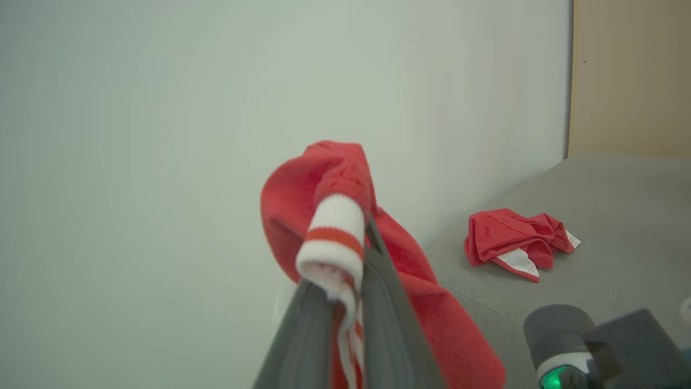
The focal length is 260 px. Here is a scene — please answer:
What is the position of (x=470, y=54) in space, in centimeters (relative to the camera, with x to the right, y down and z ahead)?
(38.4, -47.3, 80.1)

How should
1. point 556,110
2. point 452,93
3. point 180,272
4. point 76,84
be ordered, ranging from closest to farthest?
point 76,84 → point 180,272 → point 452,93 → point 556,110

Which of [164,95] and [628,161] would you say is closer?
[164,95]

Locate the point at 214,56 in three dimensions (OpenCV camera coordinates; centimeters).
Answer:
(-24.0, -26.5, 45.3)

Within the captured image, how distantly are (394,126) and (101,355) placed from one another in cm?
79.1

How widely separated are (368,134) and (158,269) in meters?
0.536

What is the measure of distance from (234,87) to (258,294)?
43.0cm

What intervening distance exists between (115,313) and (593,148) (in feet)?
5.350

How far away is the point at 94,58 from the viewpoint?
0.366m

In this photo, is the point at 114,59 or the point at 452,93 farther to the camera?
the point at 452,93

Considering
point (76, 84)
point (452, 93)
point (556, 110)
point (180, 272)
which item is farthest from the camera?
point (556, 110)

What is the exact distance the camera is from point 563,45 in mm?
1102

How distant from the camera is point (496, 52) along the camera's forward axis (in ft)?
2.841

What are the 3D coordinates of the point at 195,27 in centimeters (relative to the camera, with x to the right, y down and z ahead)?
(-26.2, -30.6, 42.9)

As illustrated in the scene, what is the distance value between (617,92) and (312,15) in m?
1.182

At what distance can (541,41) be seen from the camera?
100.9 cm

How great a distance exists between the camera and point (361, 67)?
61.5cm

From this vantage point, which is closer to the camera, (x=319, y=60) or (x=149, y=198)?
(x=149, y=198)

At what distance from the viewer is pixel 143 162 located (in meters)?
0.425

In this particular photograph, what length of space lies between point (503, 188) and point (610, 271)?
667mm

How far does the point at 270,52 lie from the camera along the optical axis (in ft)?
1.648

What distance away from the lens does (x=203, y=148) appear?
0.471 m

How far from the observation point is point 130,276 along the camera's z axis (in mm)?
442
